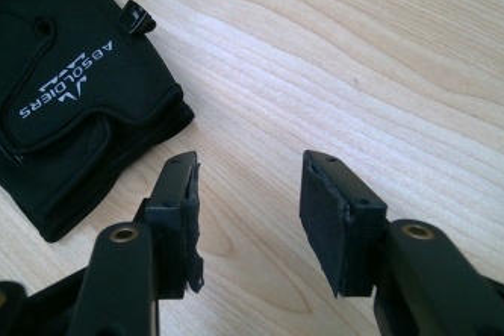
Query: I'd like to know the width of the small black clip near x=136, y=21. In inches, please.
Result: The small black clip near x=136, y=21 has a width of 0.6 inches.
Query: Report the depth value at the black fingerless glove. In inches, please.
Result: In this image, the depth of the black fingerless glove is roughly 5.6 inches.
